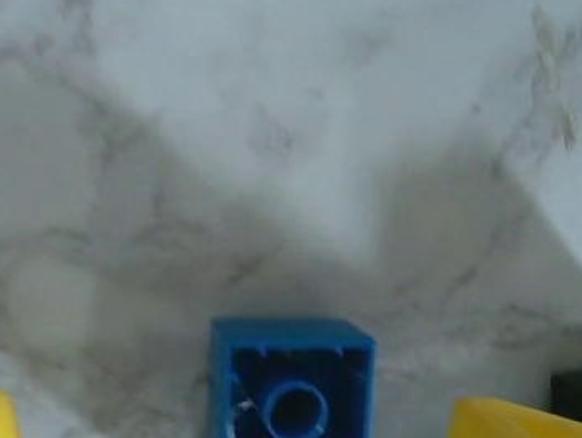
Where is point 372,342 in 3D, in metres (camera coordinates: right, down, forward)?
(0.016, 0.025, 0.133)

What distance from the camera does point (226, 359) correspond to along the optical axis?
128 mm

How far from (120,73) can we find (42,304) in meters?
0.054

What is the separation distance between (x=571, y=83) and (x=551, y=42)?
12mm

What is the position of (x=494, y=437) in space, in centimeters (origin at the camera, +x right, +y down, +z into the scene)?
(2.5, 2.7, 8.1)

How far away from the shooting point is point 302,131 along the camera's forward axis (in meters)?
0.151

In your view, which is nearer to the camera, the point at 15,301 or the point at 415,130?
the point at 15,301

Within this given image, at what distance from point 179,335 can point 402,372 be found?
0.183ft

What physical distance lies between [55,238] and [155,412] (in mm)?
46

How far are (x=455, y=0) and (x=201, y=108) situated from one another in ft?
0.217

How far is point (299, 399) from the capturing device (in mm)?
135

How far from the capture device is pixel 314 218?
15.4cm

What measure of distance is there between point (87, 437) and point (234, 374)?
0.042 m

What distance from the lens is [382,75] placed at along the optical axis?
155 mm

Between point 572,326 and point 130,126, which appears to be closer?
point 130,126

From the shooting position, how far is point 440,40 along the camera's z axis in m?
0.158

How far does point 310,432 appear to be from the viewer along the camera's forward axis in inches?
5.13

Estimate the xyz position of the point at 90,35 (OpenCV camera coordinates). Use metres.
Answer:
(-0.043, -0.040, 0.137)

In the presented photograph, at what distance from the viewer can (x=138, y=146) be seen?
0.142 m

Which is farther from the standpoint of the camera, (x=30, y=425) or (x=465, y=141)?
(x=465, y=141)

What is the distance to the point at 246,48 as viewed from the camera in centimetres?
14.6
